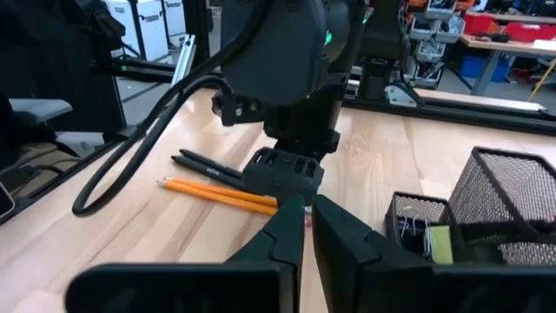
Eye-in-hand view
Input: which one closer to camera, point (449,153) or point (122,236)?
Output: point (122,236)
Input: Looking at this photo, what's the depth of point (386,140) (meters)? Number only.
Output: 0.452
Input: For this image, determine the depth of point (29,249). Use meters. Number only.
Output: 0.250
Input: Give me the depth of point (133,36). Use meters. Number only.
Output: 2.761
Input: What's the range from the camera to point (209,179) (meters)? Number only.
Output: 0.347
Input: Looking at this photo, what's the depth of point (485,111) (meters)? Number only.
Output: 0.535
